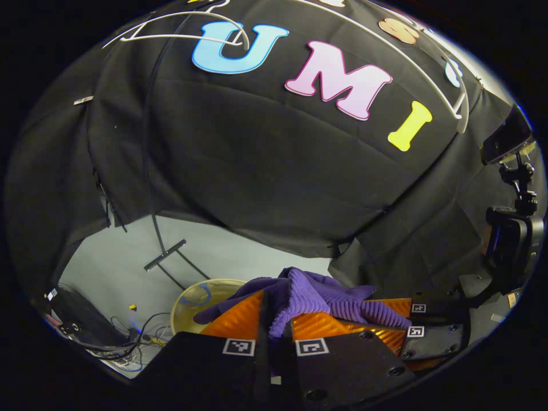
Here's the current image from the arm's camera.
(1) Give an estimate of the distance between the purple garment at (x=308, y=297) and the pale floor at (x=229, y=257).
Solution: approx. 101.4 cm
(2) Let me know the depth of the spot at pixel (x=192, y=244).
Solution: approx. 102.1 cm
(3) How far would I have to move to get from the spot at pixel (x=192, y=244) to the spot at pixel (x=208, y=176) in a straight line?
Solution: approx. 52.1 cm
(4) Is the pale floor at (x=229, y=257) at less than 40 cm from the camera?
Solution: no
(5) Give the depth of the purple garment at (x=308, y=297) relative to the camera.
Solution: approx. 10.8 cm
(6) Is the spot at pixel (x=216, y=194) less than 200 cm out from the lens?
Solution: yes
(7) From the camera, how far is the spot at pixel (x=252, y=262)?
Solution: approx. 105.2 cm
